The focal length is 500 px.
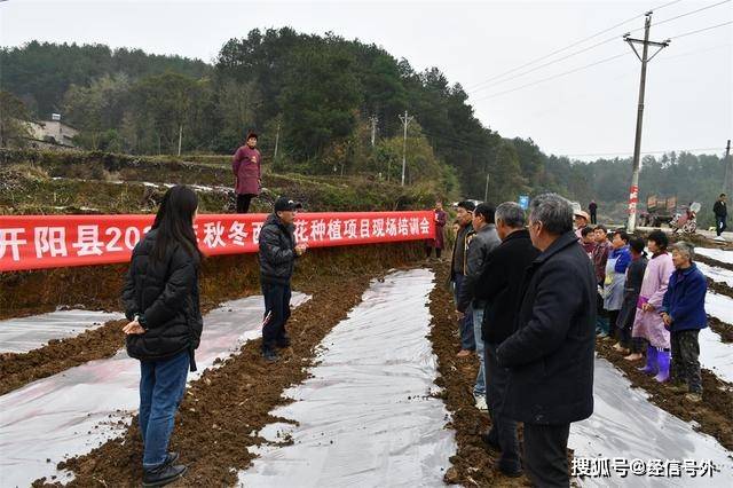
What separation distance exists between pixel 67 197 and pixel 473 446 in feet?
34.5

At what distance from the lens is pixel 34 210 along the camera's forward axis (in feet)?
24.6

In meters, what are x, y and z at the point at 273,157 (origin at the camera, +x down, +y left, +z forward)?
(-6.35, 6.86, 36.75)

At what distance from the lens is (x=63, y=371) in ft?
14.3

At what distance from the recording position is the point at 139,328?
2.69 meters

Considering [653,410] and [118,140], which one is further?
[118,140]

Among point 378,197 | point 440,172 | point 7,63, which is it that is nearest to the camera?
point 378,197

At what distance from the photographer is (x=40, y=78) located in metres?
72.5

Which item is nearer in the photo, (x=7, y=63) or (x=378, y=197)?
(x=378, y=197)

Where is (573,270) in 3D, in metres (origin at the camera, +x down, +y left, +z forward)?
(0.12, -0.89, 2.15)

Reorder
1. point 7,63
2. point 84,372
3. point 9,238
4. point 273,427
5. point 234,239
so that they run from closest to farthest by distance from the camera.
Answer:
point 273,427 → point 84,372 → point 9,238 → point 234,239 → point 7,63

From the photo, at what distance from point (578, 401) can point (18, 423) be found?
141 inches

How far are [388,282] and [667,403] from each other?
615 cm

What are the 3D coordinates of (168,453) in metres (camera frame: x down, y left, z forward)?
(1.27, 1.20, 3.04)

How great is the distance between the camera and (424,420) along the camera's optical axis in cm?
360

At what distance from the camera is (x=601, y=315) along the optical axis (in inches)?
269

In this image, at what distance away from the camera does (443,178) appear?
47219mm

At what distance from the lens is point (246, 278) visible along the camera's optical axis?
8.71 m

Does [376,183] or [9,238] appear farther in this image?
[376,183]

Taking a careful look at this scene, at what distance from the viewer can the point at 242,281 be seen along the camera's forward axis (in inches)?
340

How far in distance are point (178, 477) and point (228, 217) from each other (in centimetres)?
581

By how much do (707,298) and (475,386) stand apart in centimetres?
612

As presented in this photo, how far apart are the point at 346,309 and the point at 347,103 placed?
91.1 ft
